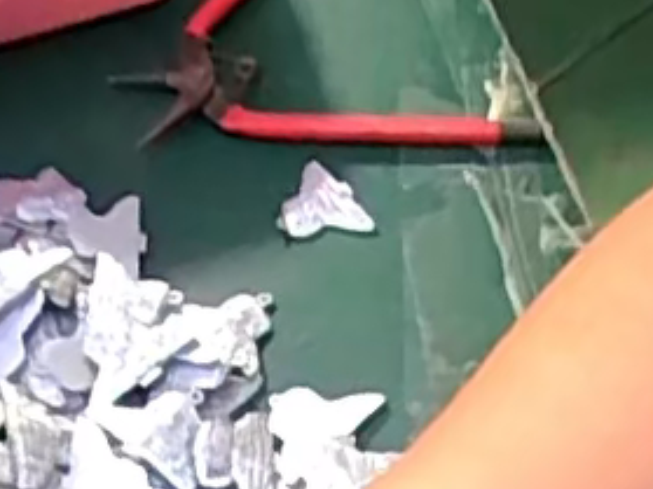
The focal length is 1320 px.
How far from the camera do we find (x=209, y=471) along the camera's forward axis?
0.348 metres

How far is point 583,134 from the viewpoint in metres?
1.602

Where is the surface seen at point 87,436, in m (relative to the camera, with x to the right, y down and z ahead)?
(-0.063, 0.051, 0.351)

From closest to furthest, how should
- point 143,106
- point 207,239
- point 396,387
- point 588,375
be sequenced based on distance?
1. point 588,375
2. point 396,387
3. point 207,239
4. point 143,106

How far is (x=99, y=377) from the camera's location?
1.193 ft

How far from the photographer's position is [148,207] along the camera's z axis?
1.406ft

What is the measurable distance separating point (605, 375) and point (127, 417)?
0.443 ft

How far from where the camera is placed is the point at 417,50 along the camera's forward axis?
0.468m

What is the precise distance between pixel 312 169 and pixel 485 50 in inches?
3.13

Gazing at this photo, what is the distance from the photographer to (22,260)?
0.388m

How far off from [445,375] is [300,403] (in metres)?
0.041

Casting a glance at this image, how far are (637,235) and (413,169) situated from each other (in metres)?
0.127

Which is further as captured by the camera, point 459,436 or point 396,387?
point 396,387

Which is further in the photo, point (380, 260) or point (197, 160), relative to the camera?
point (197, 160)

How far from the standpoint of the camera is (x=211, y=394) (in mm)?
370

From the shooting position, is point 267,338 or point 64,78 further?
point 64,78

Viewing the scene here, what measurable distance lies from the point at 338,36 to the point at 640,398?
0.766 feet

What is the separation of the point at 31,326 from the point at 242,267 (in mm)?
69

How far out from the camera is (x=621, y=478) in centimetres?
27.0

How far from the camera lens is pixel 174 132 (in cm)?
44.9

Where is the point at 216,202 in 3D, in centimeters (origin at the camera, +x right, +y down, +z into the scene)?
(-3.6, -1.4, 43.1)

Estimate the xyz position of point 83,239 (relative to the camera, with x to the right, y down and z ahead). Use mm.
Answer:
(-76, -1, 411)

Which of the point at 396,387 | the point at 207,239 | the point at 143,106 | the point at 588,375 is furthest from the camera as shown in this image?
the point at 143,106
